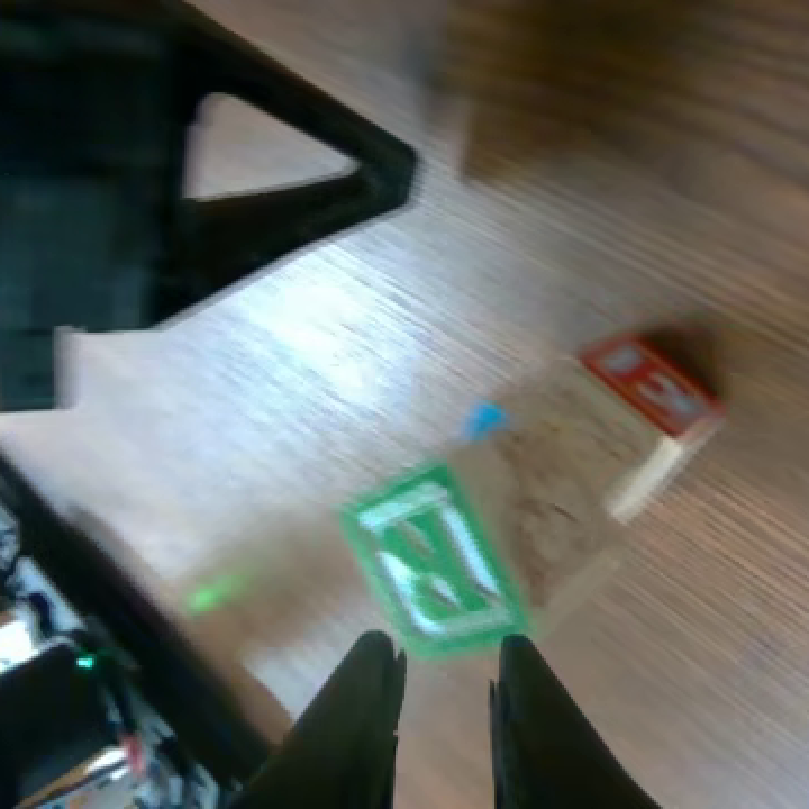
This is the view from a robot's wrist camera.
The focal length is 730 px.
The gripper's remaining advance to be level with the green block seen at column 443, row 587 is 19 millimetres.
